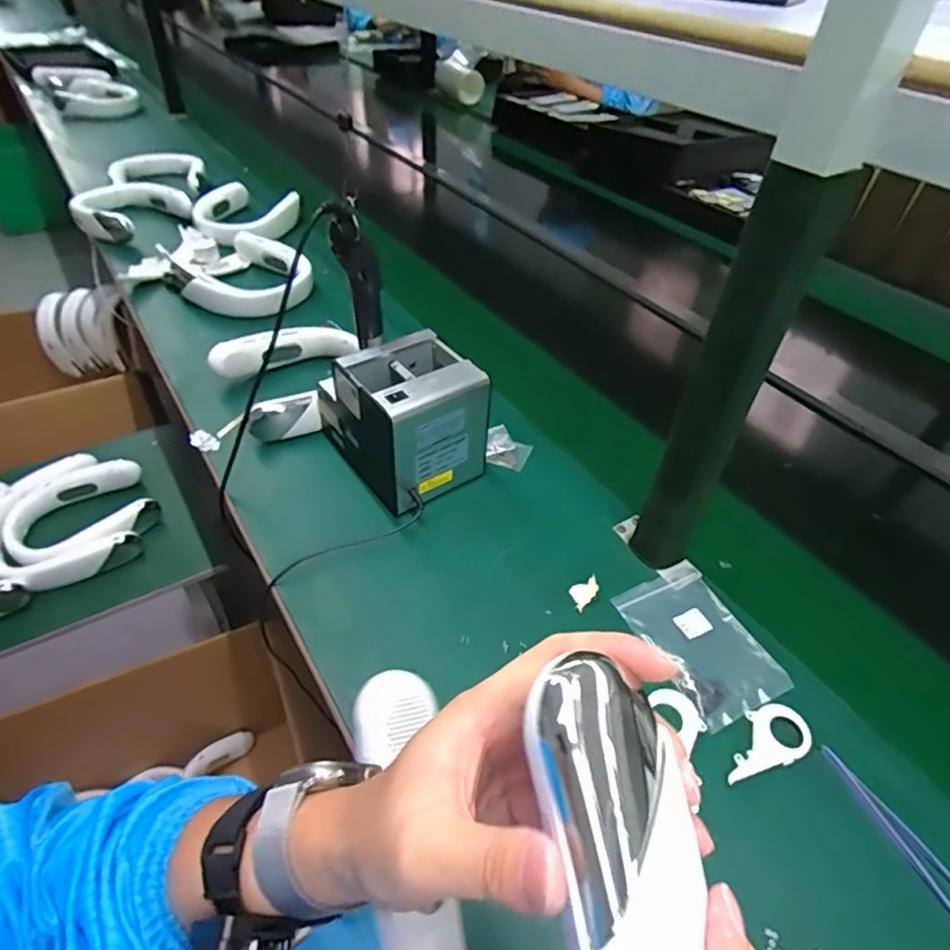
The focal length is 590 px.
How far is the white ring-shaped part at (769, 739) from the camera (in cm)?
49.7
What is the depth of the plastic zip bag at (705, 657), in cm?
56.8
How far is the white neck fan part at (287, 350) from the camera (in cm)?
84.2
